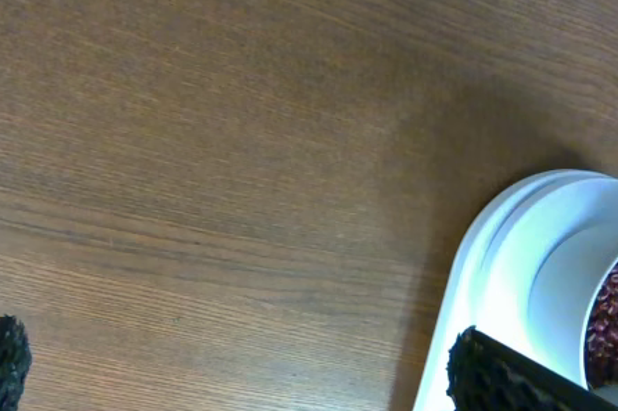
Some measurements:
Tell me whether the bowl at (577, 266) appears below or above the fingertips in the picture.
Above.
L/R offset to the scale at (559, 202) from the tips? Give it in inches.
Right by 7 inches.
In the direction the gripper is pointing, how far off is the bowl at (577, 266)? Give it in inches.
~5 inches.
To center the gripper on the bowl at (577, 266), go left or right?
Right.
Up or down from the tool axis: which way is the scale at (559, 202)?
Down.
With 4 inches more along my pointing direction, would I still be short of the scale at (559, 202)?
Yes.
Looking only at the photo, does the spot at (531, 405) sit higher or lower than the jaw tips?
Lower.
